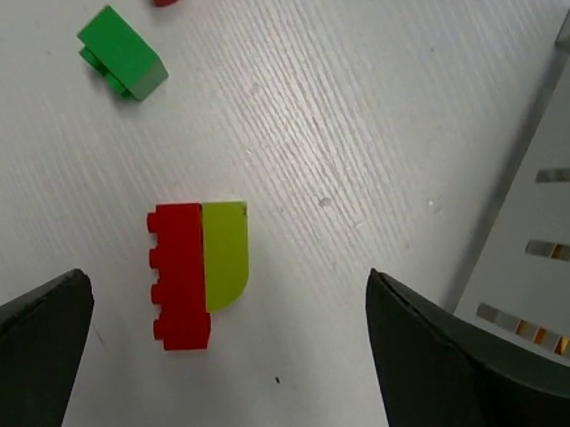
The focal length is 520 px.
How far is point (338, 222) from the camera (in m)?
0.255
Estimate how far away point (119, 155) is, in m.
0.250
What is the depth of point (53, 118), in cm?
24.8
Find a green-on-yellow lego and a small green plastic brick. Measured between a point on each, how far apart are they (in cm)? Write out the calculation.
Green-on-yellow lego: pixel (224, 218), depth ~ 22.1 cm
Small green plastic brick: pixel (115, 51), depth ~ 21.7 cm
Gap across the image ~ 8.4 cm
Depth gap = 22.1 - 21.7 = 0.4 cm
Distance = sqrt(gap across the image**2 + depth gap**2) = sqrt(8.4**2 + 0.4**2) = 8.4 cm
